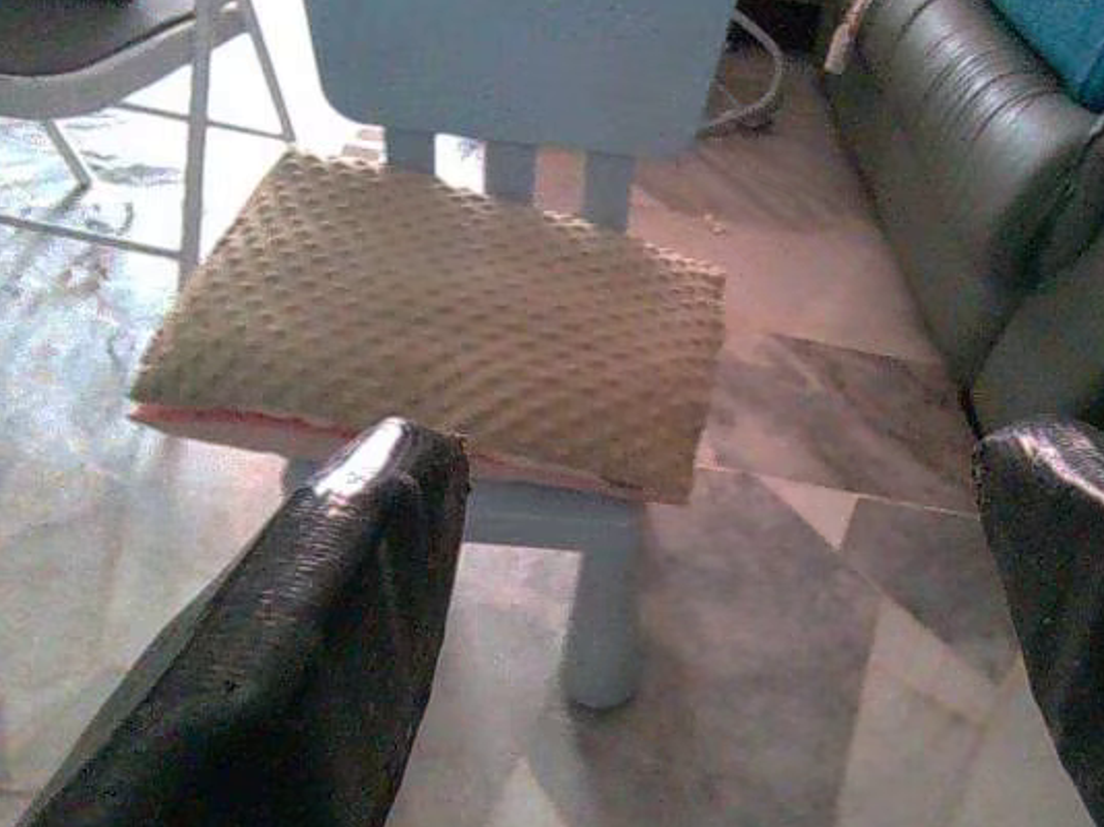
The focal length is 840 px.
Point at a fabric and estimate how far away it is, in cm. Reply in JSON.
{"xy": [366, 292], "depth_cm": 63.5}
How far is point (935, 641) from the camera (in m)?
0.96
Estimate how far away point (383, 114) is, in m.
0.72
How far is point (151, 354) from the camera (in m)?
0.61
